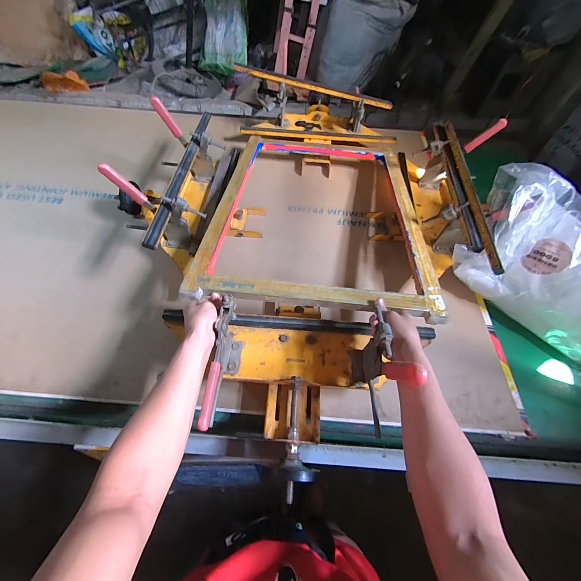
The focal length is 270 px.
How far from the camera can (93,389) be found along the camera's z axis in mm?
594

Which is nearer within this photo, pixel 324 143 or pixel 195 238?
pixel 195 238

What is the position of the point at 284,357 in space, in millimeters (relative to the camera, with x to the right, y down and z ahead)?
(-13, 142, 572)

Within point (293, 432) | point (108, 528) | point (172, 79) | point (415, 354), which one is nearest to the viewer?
point (108, 528)

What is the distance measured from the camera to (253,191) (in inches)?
35.97

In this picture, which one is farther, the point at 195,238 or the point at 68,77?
the point at 68,77

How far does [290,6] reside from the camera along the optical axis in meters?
1.49

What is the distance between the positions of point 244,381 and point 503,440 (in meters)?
0.56

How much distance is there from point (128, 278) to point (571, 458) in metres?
1.13

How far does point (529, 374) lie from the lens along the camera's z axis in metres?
0.66

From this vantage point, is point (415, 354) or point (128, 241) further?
point (128, 241)

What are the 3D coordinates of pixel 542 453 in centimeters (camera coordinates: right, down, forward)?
(53.9, 34.7, 57.8)

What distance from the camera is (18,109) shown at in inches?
44.80

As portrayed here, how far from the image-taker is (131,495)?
31.7cm

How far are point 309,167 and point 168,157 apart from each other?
1.883 ft

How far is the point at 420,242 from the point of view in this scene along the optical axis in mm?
652

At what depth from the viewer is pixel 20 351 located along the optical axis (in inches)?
24.13

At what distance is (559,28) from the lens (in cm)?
136.5

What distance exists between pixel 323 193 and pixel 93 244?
75.6cm

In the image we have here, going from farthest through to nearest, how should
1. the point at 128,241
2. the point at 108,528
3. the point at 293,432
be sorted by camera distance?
the point at 128,241
the point at 293,432
the point at 108,528

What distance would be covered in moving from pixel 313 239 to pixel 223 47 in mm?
1829

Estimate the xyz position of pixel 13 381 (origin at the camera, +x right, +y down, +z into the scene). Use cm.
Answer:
(-60.1, 19.6, 58.7)

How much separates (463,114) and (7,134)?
7.882ft
